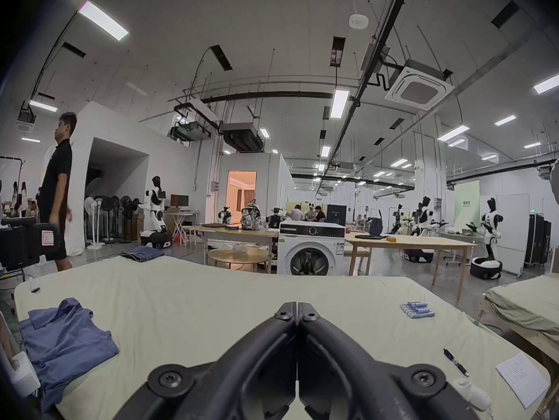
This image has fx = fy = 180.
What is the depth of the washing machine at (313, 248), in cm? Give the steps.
Physical size ≈ 59.2 cm
Edges: (277, 246), (343, 251)
Size in pixels = sqrt((343 - 277)^2 + (251 - 246)^2) = 66 px
Depth = focal length * physical size / size in pixels = 180 * 59.2 / 66 = 161.5 cm
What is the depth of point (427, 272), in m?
2.934
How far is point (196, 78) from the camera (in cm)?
432.2
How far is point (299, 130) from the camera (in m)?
8.569
